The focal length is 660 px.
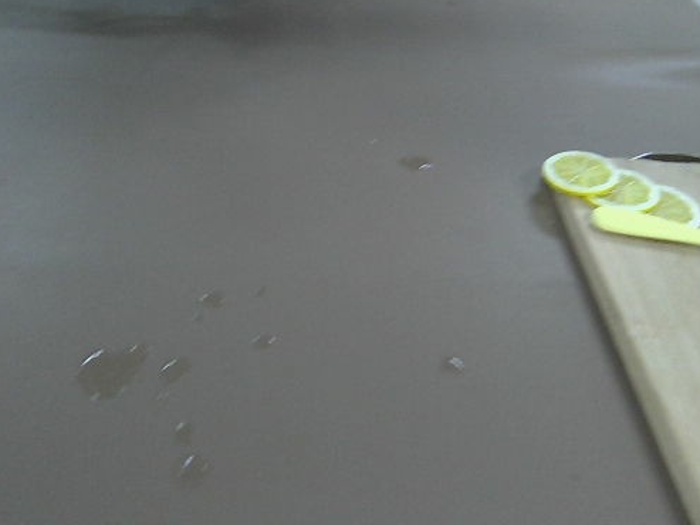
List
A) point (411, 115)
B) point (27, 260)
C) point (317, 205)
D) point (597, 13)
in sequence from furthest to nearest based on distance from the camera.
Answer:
point (597, 13), point (411, 115), point (317, 205), point (27, 260)

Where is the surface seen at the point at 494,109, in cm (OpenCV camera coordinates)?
(13.7, -14.4, 61.4)

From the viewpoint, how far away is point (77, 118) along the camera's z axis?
552 mm

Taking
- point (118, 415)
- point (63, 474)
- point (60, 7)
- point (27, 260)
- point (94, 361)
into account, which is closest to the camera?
point (63, 474)

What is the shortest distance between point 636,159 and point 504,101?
0.143 m

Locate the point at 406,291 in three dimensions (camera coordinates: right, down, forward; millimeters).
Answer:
(38, 19, 433)

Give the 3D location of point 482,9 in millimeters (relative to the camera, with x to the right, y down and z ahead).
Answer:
(159, -306, 783)

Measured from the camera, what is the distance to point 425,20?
2.458ft

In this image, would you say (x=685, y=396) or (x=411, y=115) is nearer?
(x=685, y=396)

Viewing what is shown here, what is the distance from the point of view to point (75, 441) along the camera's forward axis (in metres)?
0.341

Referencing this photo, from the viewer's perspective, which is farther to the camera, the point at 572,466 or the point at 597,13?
the point at 597,13

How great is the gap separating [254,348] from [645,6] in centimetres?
72.8

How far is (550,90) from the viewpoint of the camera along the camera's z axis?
650mm

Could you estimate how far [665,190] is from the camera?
1.631ft

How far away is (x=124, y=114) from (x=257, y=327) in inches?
10.41

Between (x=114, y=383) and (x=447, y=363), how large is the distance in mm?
190

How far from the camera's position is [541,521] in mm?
325

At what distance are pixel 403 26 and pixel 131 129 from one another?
0.342m

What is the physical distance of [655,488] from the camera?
34.2cm

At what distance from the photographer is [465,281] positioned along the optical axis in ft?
1.456

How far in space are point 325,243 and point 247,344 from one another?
10.3cm

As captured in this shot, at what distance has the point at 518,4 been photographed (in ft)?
2.632
